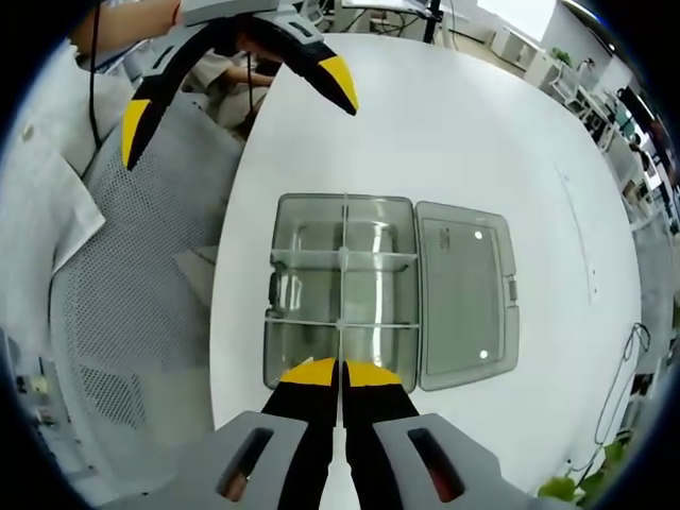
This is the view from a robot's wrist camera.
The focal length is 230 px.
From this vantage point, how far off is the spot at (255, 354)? Roughly 7.6 inches.
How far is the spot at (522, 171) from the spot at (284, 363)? Roughly 16.8 inches.
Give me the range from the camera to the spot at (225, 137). Roughly 9.3 inches.
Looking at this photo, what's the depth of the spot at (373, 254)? Roughly 6.7 inches.
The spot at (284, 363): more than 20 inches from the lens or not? No.
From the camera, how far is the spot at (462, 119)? Roughly 11.0 inches.
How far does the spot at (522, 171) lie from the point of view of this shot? Roughly 10.0 inches.
